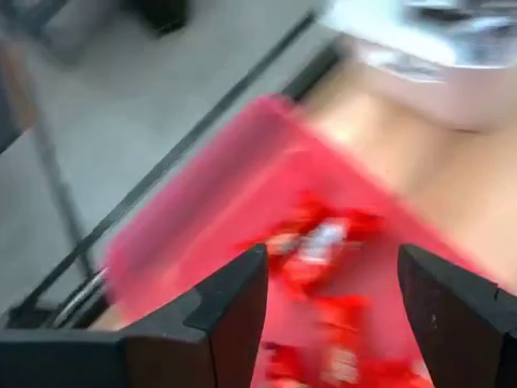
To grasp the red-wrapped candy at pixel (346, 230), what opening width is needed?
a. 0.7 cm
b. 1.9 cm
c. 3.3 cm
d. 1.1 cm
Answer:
c. 3.3 cm
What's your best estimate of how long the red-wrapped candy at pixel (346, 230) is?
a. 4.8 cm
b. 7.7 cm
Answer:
b. 7.7 cm
